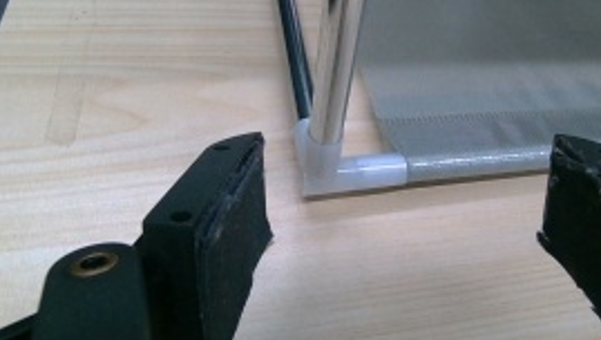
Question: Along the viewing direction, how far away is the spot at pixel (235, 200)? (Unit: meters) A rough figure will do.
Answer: About 0.08 meters

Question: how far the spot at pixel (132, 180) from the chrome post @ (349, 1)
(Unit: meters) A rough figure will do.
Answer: About 0.10 meters

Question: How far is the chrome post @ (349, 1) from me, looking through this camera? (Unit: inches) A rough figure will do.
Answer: About 5 inches

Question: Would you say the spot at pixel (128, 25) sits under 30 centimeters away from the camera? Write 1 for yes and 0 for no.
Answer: 1

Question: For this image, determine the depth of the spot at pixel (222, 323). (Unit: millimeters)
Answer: About 79 millimeters

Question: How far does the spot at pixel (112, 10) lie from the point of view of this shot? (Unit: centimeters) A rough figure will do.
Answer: About 23 centimeters

